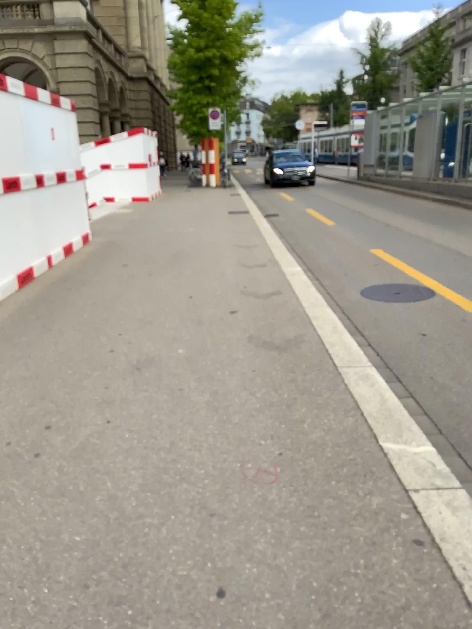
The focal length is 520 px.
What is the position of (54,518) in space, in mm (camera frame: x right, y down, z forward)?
(-708, 798, 2012)

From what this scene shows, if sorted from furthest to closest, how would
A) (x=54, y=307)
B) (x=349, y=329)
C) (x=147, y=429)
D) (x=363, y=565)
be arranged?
(x=54, y=307) > (x=349, y=329) > (x=147, y=429) > (x=363, y=565)

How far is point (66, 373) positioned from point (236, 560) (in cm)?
192

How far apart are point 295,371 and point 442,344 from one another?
136cm

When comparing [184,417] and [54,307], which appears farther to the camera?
[54,307]

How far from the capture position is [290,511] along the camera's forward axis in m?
2.06

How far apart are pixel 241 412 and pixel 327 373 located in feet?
2.64

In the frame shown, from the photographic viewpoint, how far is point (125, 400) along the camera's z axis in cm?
295

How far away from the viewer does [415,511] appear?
6.78ft

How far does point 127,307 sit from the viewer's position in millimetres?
4715

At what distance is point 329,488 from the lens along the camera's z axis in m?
2.20

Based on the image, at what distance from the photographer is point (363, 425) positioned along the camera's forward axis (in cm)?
272

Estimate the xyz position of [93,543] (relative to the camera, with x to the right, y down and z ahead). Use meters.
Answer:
(-0.52, 0.84, 1.88)

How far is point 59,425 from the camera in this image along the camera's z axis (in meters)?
2.69

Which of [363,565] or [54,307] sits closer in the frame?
[363,565]

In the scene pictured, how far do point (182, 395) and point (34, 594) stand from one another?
145 centimetres

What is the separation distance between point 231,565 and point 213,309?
2.99 metres

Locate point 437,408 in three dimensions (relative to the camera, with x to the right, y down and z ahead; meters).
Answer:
(1.18, 0.56, 3.06)

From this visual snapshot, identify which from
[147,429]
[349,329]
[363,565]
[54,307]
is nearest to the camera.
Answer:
[363,565]

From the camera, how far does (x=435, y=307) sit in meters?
4.84

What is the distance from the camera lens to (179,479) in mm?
2258

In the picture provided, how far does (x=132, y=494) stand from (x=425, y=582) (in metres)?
1.15
